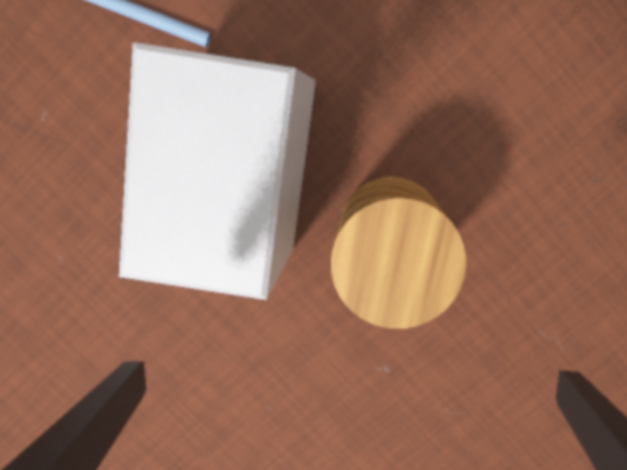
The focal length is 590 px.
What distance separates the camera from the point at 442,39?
0.171 metres

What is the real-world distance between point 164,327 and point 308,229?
0.193 ft

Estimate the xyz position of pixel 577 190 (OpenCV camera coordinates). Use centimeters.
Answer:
(8.1, -1.3, 17.6)

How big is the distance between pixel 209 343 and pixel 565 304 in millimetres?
116

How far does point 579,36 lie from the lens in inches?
6.57

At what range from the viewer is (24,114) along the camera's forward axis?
0.611ft

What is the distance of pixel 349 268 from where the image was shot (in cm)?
13.9

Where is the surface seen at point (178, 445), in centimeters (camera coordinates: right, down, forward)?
(-4.7, 7.3, 20.5)

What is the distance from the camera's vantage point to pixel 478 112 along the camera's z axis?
174 mm

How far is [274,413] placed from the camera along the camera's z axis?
0.200m

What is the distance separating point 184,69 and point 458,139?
8.6cm

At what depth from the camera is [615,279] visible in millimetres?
180

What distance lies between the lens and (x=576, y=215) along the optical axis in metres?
0.177

